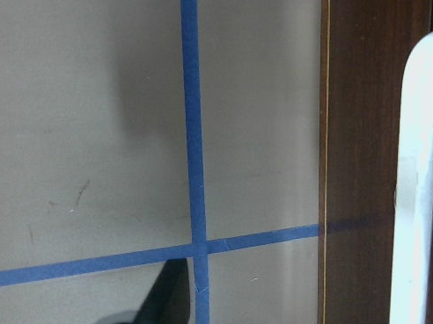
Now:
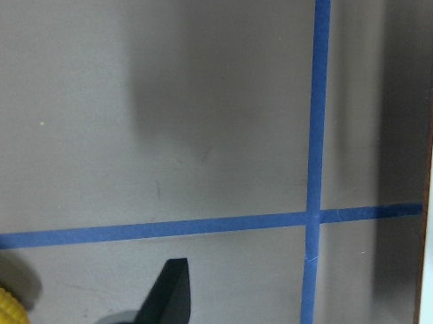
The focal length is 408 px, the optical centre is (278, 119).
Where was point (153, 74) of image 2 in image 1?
[16, 118]
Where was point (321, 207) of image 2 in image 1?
[207, 238]
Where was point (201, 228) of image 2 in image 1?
[81, 268]
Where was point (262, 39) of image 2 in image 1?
[130, 78]
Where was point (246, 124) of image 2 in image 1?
[120, 161]
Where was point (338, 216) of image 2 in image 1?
[226, 245]
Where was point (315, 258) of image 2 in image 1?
[206, 289]
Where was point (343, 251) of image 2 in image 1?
[235, 279]
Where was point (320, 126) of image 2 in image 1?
[199, 158]
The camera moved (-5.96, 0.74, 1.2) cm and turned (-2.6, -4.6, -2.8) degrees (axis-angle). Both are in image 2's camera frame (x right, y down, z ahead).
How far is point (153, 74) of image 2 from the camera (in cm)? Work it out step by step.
Same point in image 1: (16, 118)
Lens distortion: small
With the camera's turn undone = (16, 118) rotated by (2.6, 4.6, 2.8) degrees = (60, 88)
Disparity in x = 60 − 153 = -93 px
Pixels from centre = 60 − 278 = -218 px
Depth = (focal length × move right − pixels from centre × move ahead) ÷ disparity = (408 × (-5.96) − (-218) × 1.2) ÷ (-93) = (-2431.68 − (-261.6)) ÷ (-93) = -2170.08 ÷ (-93) = 23.3 cm
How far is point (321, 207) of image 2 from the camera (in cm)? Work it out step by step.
Same point in image 1: (207, 238)
Lens distortion: small
With the camera's turn undone = (207, 238) rotated by (2.6, 4.6, 2.8) degrees = (236, 214)
Disparity in x = 236 − 321 = -85 px
Pixels from centre = 236 − 278 = -42 px
Depth = (focal length × move right − pixels from centre × move ahead) ÷ disparity = (408 × (-5.96) − (-42) × 1.2) ÷ (-85) = (-2431.68 − (-50.4)) ÷ (-85) = -2381.28 ÷ (-85) = 28.0 cm
